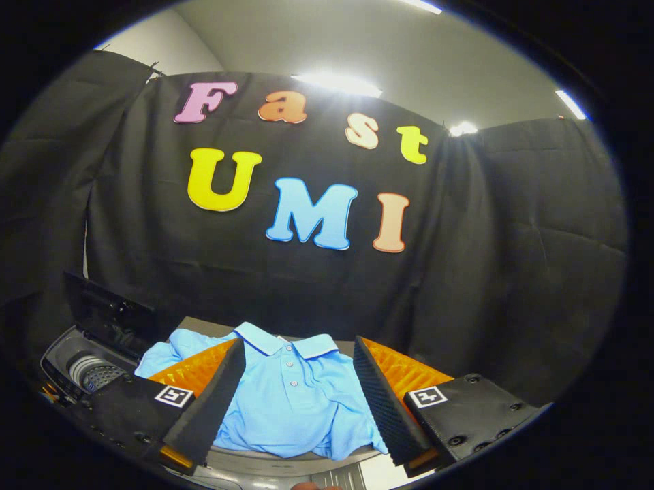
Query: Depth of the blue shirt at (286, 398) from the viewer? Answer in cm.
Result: 18.8 cm.
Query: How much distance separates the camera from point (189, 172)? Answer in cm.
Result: 74.8 cm.
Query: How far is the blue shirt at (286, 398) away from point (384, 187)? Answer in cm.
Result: 93.3 cm.
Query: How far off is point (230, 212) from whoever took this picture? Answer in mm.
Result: 835 mm.
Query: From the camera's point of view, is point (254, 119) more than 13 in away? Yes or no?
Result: Yes.
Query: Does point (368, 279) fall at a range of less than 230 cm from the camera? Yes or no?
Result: Yes.
